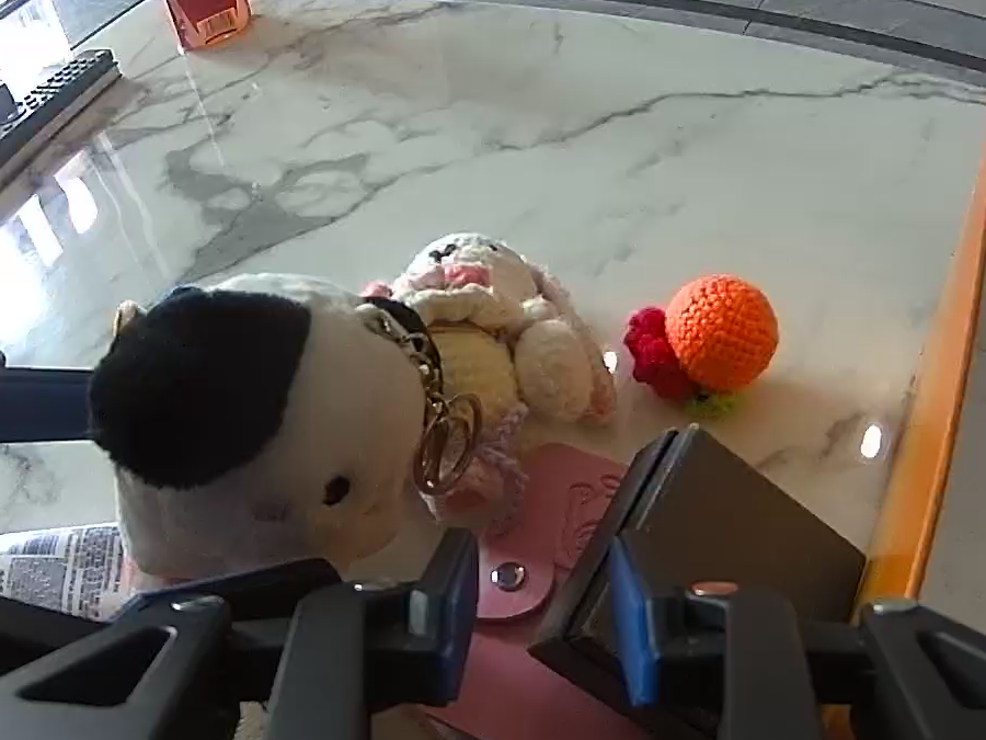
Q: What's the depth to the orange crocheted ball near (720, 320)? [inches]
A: 11.0
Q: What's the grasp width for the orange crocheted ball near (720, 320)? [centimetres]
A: 3.8
